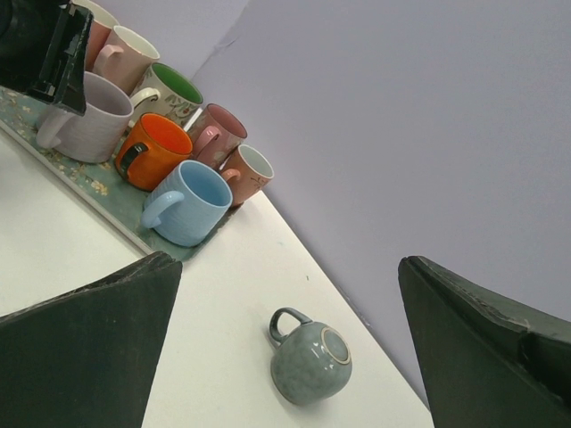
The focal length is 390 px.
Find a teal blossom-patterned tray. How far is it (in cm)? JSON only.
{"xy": [7, 107], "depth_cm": 49.9}
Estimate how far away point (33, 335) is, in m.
0.07
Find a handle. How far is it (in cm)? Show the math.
Location: (173, 196)
Edges: (143, 226), (176, 191)
Size in pixels = sqrt((176 - 143)^2 + (226 - 191)^2) = 48 px
Physical size: about 6.2 cm
Depth = focal length * physical size / size in pixels = 390 * 6.2 / 48 = 50.4 cm
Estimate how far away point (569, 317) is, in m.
0.61
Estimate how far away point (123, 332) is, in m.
0.10
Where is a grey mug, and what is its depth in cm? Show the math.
Location: (312, 366)
Edges: (310, 318), (312, 402)
Size in pixels = sqrt((312 - 310)^2 + (402 - 318)^2) = 84 px
Physical size: about 10.1 cm
Depth = focal length * physical size / size in pixels = 390 * 10.1 / 84 = 46.9 cm
